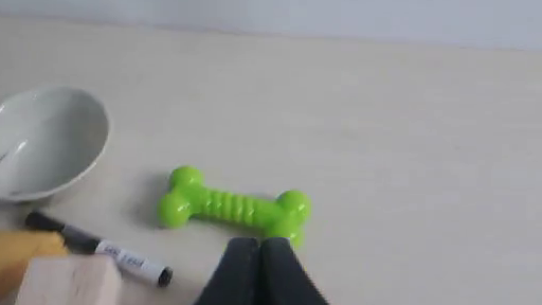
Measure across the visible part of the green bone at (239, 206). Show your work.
Actual span ≈ 12.9 cm
Opposite edges: (164, 194), (308, 217)
Span in the image = √((308 - 164)² + (217 - 194)²) = 146 px
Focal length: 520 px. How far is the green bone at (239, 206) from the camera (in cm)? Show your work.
Depth = focal length · actual span / span in the image = 520 · 12.9 / 146 = 45.9 cm
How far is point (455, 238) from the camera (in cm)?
45.4
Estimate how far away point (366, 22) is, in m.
0.598
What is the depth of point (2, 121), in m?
0.499
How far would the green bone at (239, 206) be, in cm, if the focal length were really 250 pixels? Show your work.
Depth = focal length · actual span / span in the image = 250 · 12.9 / 146 = 22.1 cm
